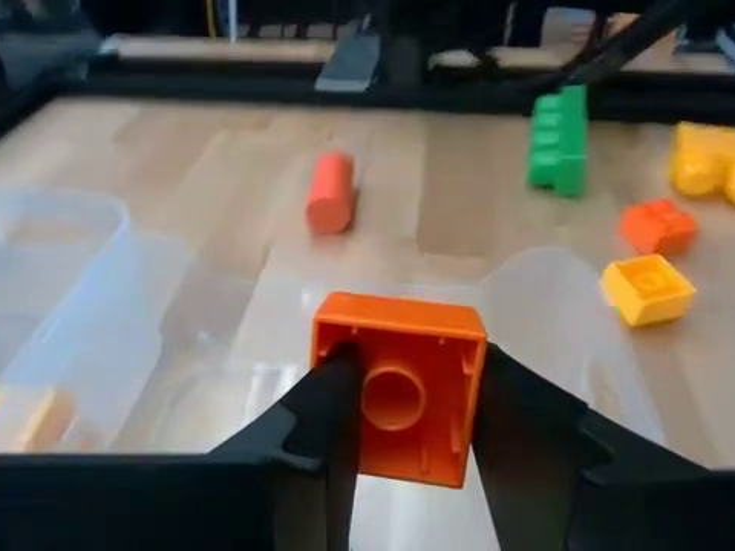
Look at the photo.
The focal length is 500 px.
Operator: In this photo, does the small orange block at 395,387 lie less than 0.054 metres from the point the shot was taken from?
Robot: no
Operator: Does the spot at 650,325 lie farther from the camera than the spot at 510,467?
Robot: yes
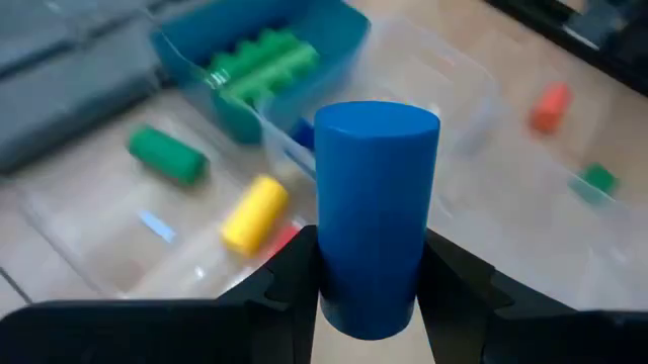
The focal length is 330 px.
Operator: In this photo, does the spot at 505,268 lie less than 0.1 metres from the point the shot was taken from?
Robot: no
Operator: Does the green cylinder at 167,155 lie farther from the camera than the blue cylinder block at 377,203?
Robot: yes
